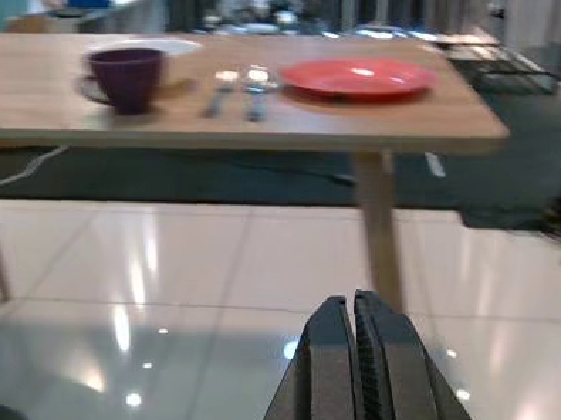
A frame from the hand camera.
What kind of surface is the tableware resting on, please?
A light wooden tabletop.

closest to cam between point x=273, y=132 and point x=364, y=346?
point x=364, y=346

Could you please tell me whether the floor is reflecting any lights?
Yes, the shiny floor tiles are reflecting several bright lights.

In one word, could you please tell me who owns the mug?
Unknown

Check which of point x=286, y=399 and the flat coral-pink round plate @ x=358, y=77 is farther from the camera.
the flat coral-pink round plate @ x=358, y=77

